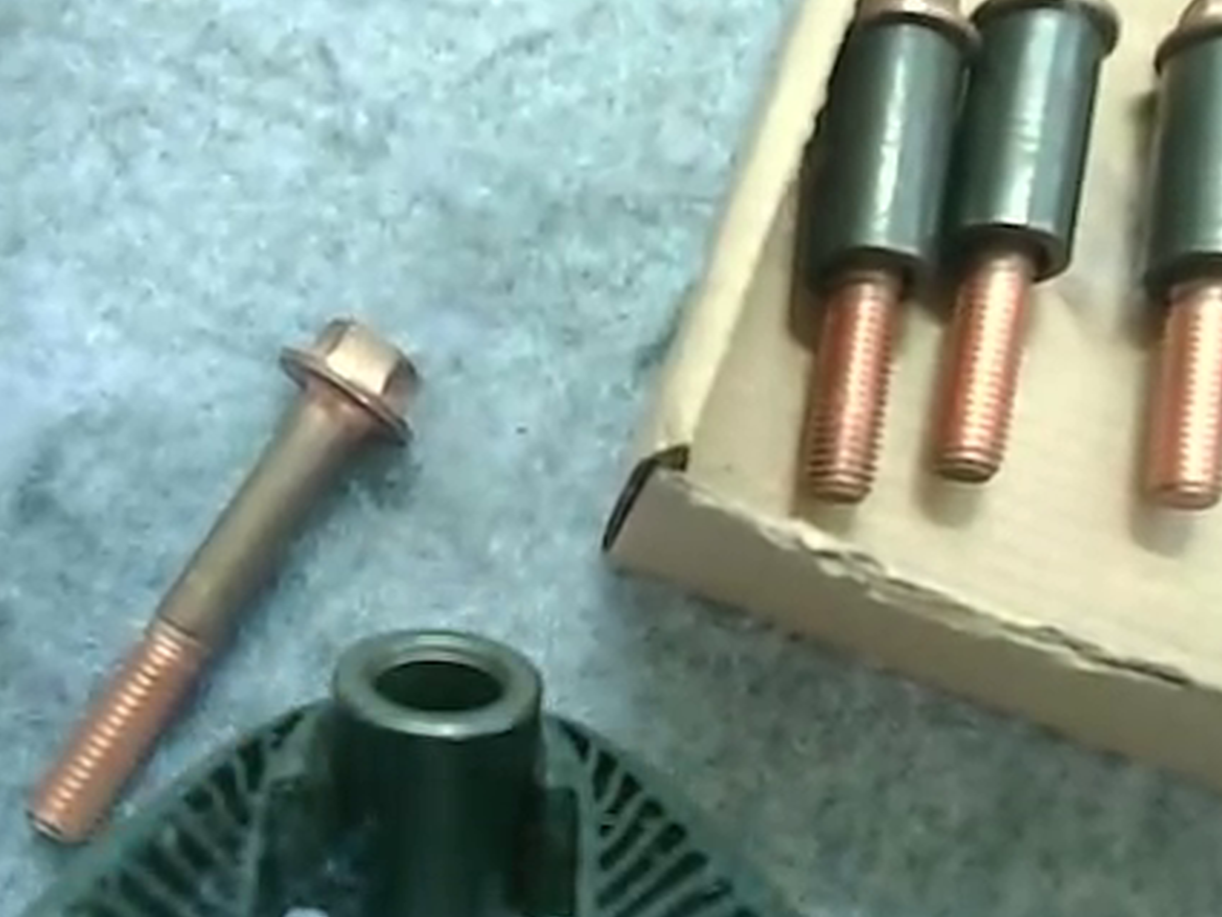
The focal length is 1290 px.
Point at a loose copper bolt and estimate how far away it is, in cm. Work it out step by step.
Position in the image: (225, 573)
Opposite edges: (37, 787), (388, 342)
Size in pixels = sqrt((388 - 37)^2 + (787 - 342)^2) = 567 px
Real size: about 7.1 cm
Depth = focal length * real size / size in pixels = 1290 * 7.1 / 567 = 16.2 cm
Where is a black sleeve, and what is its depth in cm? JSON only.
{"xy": [426, 852], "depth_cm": 11.4}
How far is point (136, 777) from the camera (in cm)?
16.6
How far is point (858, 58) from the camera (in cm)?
17.8
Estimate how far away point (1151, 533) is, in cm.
18.0
